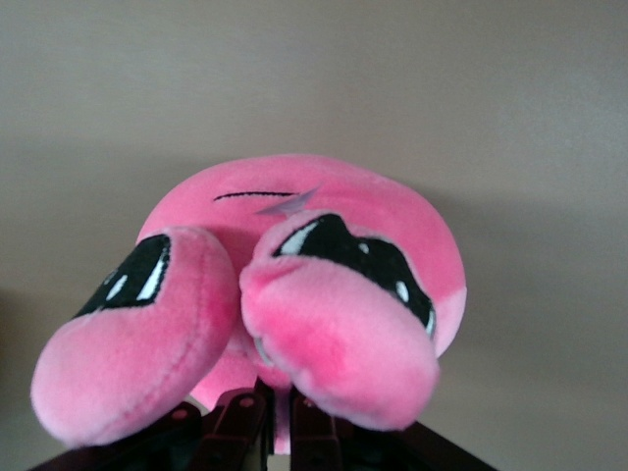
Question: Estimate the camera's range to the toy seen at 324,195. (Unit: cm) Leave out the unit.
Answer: 14.4

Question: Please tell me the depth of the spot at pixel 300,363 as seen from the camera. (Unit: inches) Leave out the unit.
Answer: 3.2

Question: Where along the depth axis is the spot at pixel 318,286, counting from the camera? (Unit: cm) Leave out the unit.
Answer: 8.7

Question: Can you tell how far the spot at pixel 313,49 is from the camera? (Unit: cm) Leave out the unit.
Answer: 26.2

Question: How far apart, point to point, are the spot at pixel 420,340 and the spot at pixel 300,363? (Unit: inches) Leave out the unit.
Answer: 1.1

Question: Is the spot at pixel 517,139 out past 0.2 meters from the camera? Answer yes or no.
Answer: yes

